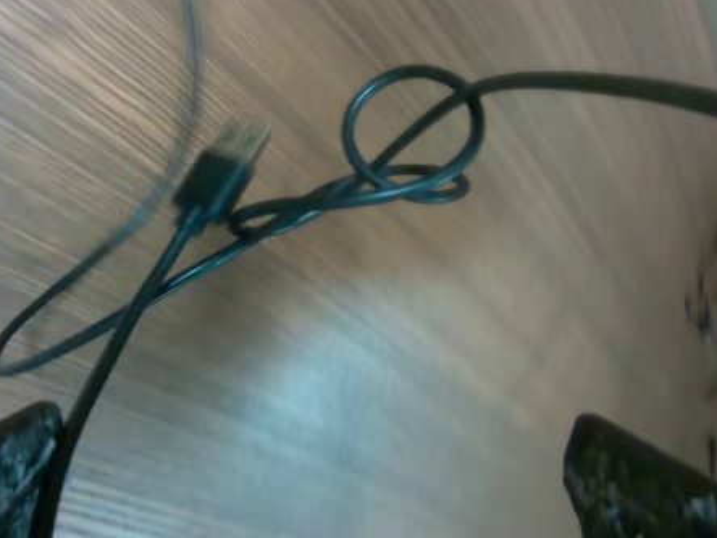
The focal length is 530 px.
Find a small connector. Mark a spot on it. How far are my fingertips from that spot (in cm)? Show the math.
Where the fingertips would meet: pixel (318, 434), depth ≈ 9.5 cm
Small connector: pixel (217, 180), depth ≈ 22.8 cm
Forward = object depth − fingertip depth = 22.8 − 9.5 = 13.3 cm
Right of the fingertips ≈ -4.5 cm
Down from the fingertips ≈ -6.3 cm
Total distance = √(forward² + right² + down²) = √(13.3² + (-4.5)² + (-6.3)²) = 15.4 cm
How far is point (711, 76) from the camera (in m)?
0.488
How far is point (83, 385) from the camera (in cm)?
21.2
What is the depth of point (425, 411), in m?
0.338
